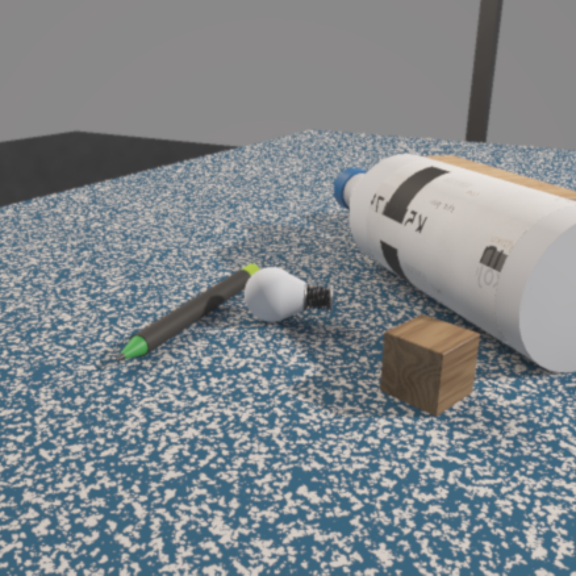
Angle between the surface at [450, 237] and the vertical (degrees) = 22 deg
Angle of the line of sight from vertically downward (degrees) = 69 deg
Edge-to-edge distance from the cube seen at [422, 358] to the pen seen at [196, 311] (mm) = 98mm
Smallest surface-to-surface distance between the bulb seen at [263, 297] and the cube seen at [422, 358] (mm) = 53mm
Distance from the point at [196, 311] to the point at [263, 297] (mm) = 34mm
